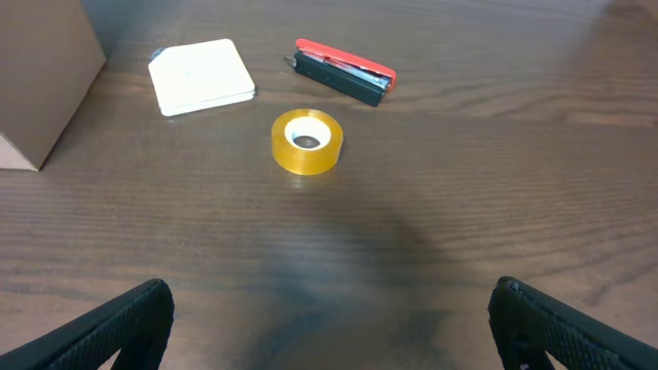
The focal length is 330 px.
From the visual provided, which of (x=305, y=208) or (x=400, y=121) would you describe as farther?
(x=400, y=121)

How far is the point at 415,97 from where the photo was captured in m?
0.325

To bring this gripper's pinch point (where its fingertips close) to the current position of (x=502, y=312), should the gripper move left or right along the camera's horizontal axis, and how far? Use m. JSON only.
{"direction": "right", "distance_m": 0.046}

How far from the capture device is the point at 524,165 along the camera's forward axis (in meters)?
0.286

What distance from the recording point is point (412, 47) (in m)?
0.377

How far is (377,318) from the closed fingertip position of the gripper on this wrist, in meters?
0.118

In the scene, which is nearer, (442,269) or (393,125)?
(442,269)

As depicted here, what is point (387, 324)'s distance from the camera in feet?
0.650

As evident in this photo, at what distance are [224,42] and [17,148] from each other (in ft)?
0.626

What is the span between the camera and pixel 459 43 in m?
0.392

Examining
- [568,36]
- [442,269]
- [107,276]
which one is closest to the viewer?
[107,276]

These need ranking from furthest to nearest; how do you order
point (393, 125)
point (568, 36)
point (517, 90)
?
point (568, 36), point (517, 90), point (393, 125)

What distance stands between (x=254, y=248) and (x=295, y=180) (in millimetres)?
61

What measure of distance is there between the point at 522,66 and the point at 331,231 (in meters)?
0.317

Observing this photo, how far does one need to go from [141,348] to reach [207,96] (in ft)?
0.774

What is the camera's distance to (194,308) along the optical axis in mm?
191

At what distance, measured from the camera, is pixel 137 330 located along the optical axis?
0.082 metres

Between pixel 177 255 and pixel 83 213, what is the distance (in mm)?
71

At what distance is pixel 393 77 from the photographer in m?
0.311

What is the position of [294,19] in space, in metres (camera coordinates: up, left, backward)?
(0.191, 0.036, -0.386)

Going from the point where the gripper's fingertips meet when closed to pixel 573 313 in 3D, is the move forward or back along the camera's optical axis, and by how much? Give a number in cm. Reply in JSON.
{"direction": "back", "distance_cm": 2.4}

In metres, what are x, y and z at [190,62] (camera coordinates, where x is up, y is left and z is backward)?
(0.111, 0.124, -0.304)

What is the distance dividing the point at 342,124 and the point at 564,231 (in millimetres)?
193

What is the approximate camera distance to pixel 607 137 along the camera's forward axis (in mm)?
322

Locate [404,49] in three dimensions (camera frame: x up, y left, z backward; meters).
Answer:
(0.150, -0.088, -0.373)

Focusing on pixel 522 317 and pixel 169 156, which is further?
pixel 169 156

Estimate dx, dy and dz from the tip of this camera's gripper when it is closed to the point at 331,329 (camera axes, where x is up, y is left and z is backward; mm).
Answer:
(-50, -3, -98)
